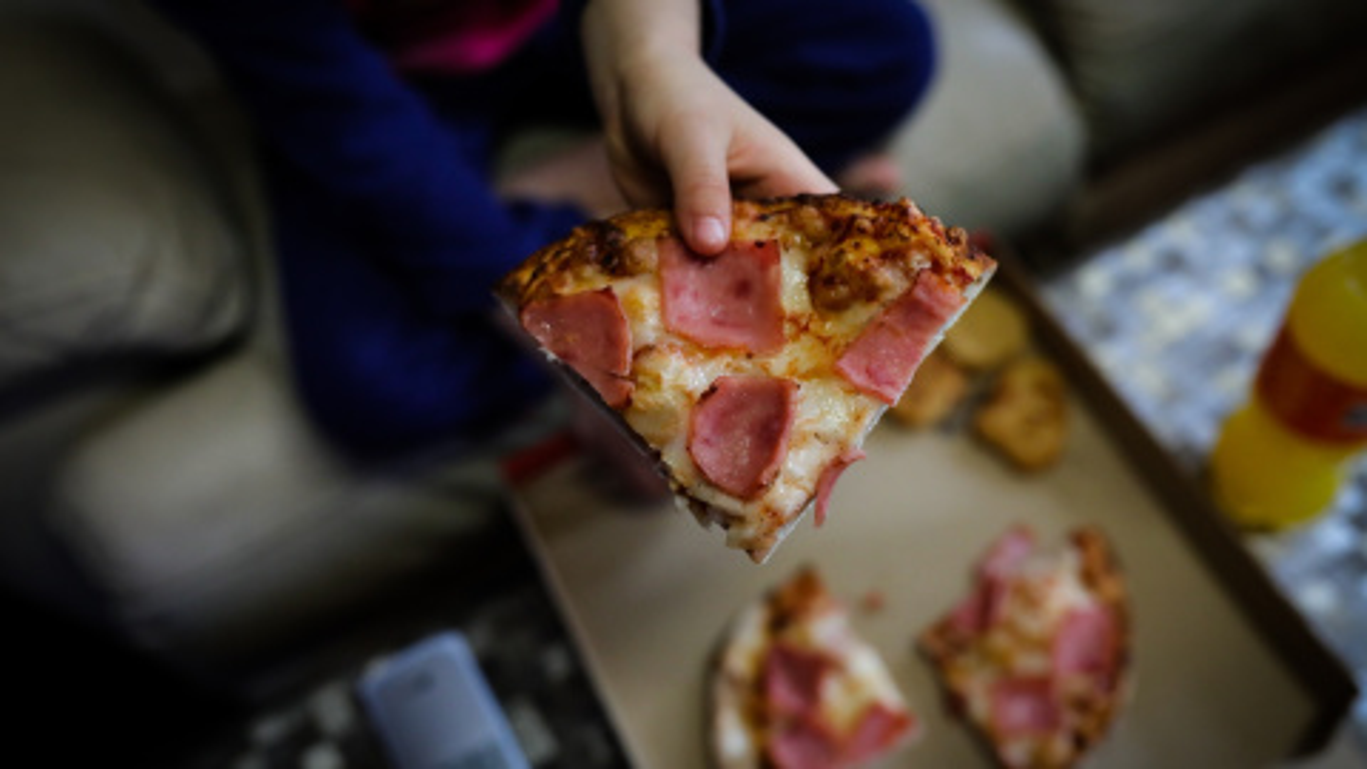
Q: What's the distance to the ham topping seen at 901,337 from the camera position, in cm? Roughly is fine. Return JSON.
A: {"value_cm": 40}
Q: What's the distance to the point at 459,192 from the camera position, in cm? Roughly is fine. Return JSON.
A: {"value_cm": 59}
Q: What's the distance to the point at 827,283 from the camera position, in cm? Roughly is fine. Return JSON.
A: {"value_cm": 40}
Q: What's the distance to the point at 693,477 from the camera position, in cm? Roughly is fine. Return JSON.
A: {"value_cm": 39}
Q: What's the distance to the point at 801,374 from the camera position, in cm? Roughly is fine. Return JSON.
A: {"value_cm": 40}
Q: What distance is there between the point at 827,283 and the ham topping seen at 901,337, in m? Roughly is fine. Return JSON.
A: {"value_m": 0.03}
